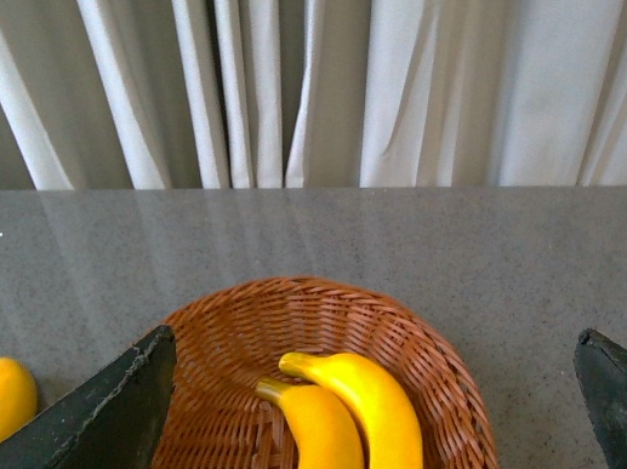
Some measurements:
Prompt: With the picture turned half a revolution, where would the gripper lie relative to the banana near (3, 406), right or left?
[1] right [2] left
Response: [2]

Prompt: Would a gripper entering from the right border of the photo reach the banana near (3, 406) sooner than one entering from the left border?
[1] yes [2] no
Response: [2]

